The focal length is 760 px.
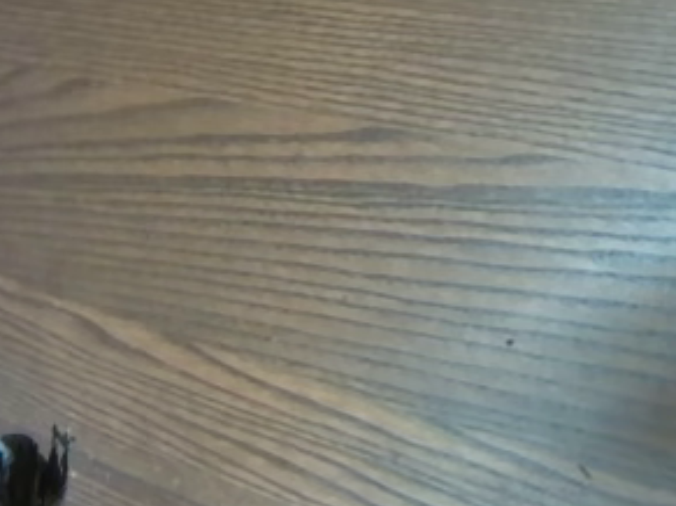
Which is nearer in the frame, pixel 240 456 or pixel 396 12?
pixel 396 12

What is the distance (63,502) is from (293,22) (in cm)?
27.3

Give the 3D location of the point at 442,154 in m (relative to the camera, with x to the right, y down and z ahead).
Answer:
(0.047, -0.044, 0.329)

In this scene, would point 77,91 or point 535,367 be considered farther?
point 77,91

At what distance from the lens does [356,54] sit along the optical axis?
351 mm

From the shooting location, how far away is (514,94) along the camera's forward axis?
31.5 cm

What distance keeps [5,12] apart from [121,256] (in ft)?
0.563

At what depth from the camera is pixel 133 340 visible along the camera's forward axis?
402mm

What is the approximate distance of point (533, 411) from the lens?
306 mm

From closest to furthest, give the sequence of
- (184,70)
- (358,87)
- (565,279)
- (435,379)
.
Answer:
(565,279) < (435,379) < (358,87) < (184,70)

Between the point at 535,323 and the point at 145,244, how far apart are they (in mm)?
206

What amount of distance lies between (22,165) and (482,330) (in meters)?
0.281

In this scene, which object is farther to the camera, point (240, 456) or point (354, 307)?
point (240, 456)

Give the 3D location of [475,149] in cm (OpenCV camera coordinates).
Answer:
(6.0, -4.5, 32.2)

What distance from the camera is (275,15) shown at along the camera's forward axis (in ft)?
1.224

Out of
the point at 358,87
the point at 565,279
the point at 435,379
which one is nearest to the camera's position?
the point at 565,279

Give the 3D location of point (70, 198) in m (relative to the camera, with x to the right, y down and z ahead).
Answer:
(-0.142, -0.030, 0.427)

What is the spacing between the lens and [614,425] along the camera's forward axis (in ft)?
0.954

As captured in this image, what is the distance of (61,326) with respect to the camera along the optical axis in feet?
1.394

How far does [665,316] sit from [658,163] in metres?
0.061

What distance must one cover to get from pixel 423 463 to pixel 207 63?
8.74 inches

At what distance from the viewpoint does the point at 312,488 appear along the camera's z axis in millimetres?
352

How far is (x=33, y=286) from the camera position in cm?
43.6
